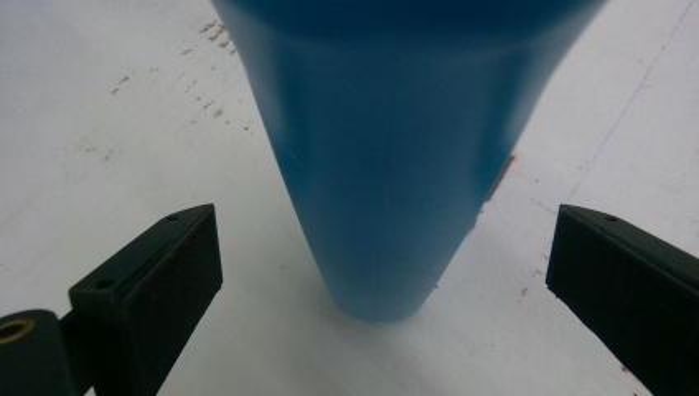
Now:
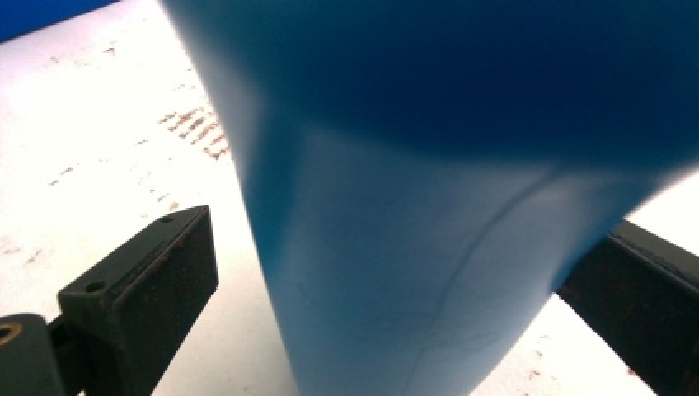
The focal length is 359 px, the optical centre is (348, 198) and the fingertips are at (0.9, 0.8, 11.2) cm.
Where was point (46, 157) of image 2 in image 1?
[106, 67]
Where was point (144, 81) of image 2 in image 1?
out of view
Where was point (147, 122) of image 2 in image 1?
[190, 32]
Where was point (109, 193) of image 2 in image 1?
[162, 101]
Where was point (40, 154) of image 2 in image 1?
[100, 64]
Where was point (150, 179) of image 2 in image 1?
[196, 87]
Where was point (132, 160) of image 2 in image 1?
[179, 69]
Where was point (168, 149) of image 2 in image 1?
[211, 58]
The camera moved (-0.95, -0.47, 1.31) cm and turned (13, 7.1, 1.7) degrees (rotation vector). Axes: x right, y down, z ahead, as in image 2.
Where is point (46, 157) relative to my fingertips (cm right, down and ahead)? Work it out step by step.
Match in image 1: (106, 67)
Lens distortion: small
Without the rotation = (106, 67) rotated by (-13, -7.1, -1.7) degrees = (48, 154)
Shift in y = 154 - 157 = -3 px, too small to triangulate
Depth ~ 22.2 cm
Right of the camera = (x - centre x) * depth / focal length = (46 - 348) * 22.2 / 359 = -18.7 cm
Down from the camera = (y - centre y) * depth / focal length = (157 - 198) * 22.2 / 359 = -2.5 cm
Offset = (right, down, depth) - fingertips = (-18.7, -2.5, 22.2) - (0.9, 0.8, 11.2) = (-19.6, -3.3, 11.0) cm
Would closing now pinch that exact spot? no
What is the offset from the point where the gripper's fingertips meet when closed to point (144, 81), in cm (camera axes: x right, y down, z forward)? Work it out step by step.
Match in image 1: out of view, so can't triangulate
Depth ~ 27.6 cm
Right of the camera ~ -15.8 cm
Down from the camera ~ -9.1 cm
Offset = (right, down, depth) - fingertips = (-15.8, -9.1, 27.6) - (0.9, 0.8, 11.2) = (-16.7, -9.9, 16.4) cm
Would closing now pinch that exact spot? no
